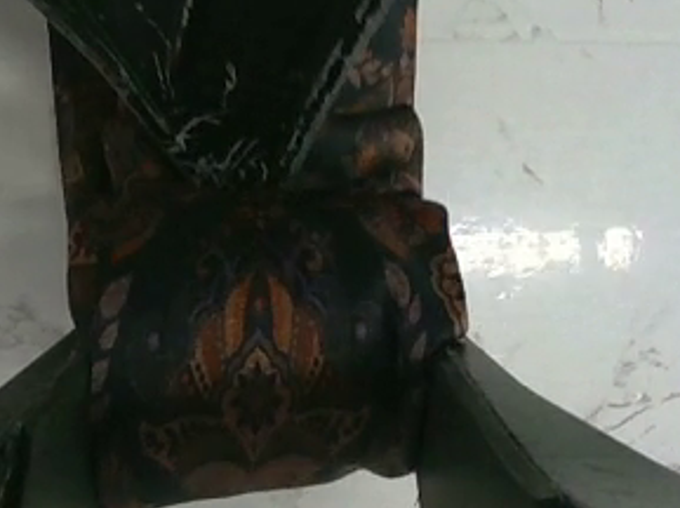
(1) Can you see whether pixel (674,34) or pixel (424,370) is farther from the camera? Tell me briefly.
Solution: Of the pair pixel (674,34) and pixel (424,370), the one farther out is pixel (674,34).
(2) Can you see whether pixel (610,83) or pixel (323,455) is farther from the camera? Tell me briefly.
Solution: Of the pair pixel (610,83) and pixel (323,455), the one farther out is pixel (610,83).
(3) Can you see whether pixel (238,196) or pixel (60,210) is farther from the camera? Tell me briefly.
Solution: Of the pair pixel (238,196) and pixel (60,210), the one farther out is pixel (60,210).
